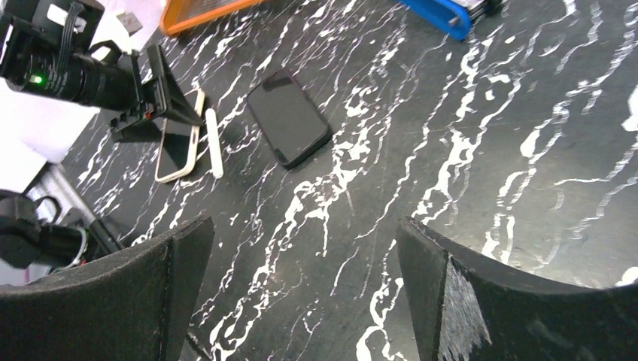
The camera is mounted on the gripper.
1. Which way should the end effector shift to line up with the black phone case located at x=289, y=163, left or right?
Left
2. Tell me the distance from the camera to the black phone case located at x=289, y=163.
Around 15.0 inches
3. Moving forward 5.2 inches along where it's aimed, does the hand stay short of the white pen located at x=211, y=116? (yes/no)
Yes
4. Is the white pen located at x=211, y=116 left or right of the gripper, and by how much?
Left by 5.9 inches
